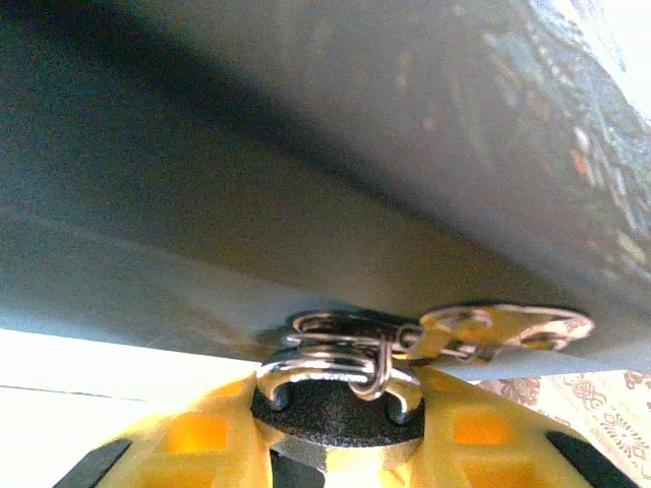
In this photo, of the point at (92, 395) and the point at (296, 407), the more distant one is the point at (92, 395).
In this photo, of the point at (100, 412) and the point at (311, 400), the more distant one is the point at (100, 412).
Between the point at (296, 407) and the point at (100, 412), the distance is 0.277m.
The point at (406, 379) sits 0.070m from the camera.
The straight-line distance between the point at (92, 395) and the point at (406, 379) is 0.275m.
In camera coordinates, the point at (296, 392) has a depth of 0.070m.
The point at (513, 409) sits 0.068m from the camera.
